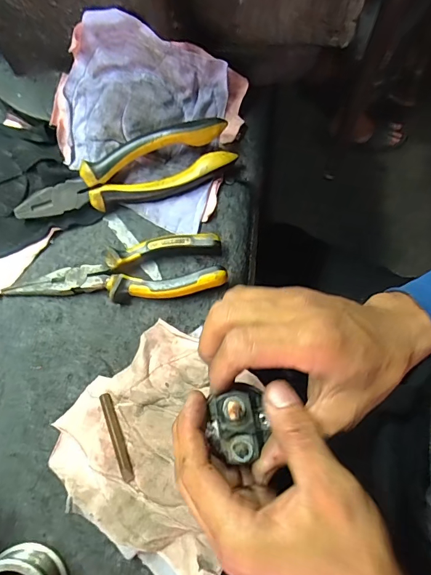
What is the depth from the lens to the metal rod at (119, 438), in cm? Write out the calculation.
Edges: (104, 393), (130, 482)
Physical size parallel to the image plane: about 7.3 cm
Apparent size = sqrt((130 - 104)^2 + (482 - 393)^2) = 93 px
Focal length: about 400 px
Distance from the camera = focal length * physical size / apparent size = 400 * 7.3 / 93 = 31.4 cm
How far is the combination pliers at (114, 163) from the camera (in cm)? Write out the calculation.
Edges: (16, 218), (222, 150)
Physical size parallel to the image plane: about 19.4 cm
Apparent size = sqrt((222 - 16)^2 + (218 - 150)^2) = 217 px
Distance from the camera = focal length * physical size / apparent size = 400 * 19.4 / 217 = 35.8 cm
